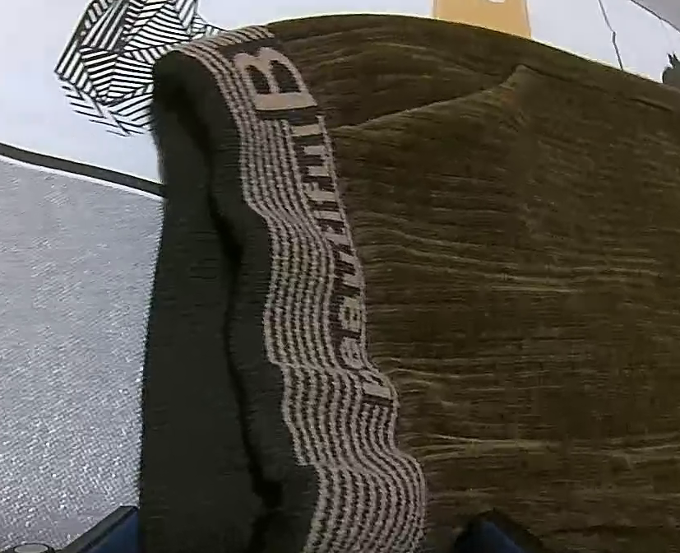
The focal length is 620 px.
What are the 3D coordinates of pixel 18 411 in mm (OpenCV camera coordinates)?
(-94, 37, 157)

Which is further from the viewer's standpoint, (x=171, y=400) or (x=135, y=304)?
(x=135, y=304)

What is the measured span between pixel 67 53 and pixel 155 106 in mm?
55

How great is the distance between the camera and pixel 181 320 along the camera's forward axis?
17.0cm

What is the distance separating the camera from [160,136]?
0.208 m

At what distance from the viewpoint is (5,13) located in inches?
8.91

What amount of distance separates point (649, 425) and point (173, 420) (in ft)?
0.541

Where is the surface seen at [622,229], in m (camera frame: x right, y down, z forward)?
(0.115, -0.022, 0.231)

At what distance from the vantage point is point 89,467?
0.513 feet

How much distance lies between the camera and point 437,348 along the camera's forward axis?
0.184 meters

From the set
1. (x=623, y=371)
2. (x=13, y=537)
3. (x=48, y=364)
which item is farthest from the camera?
(x=623, y=371)

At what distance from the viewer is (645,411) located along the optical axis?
20.0 centimetres

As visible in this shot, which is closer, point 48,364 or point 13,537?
point 13,537

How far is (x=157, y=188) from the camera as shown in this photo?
20.6 cm

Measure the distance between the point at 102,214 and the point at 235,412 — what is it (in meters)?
0.087

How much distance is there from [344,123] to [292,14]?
103mm

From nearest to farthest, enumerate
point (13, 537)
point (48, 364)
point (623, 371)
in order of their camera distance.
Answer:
point (13, 537), point (48, 364), point (623, 371)

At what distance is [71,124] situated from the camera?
20.8cm

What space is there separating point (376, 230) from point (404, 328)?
0.032 metres

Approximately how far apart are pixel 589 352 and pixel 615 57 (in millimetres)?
255

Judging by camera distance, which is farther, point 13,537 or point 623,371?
point 623,371

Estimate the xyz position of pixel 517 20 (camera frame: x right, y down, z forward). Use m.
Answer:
(0.106, -0.157, 0.336)

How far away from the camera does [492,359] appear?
0.618ft
